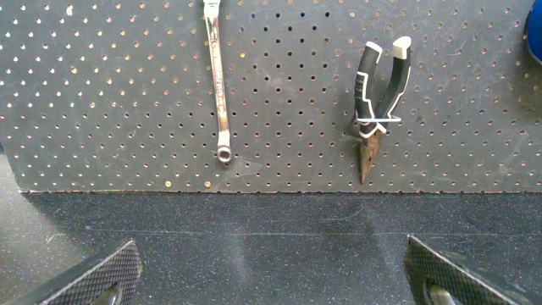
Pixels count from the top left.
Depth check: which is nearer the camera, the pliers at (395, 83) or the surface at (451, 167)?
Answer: The pliers at (395, 83).
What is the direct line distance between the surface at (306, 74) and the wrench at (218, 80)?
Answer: Approximately 9.8 cm.
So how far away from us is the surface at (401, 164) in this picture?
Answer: Approximately 34.1 cm.
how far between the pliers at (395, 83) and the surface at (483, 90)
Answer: Approximately 11.3 cm.
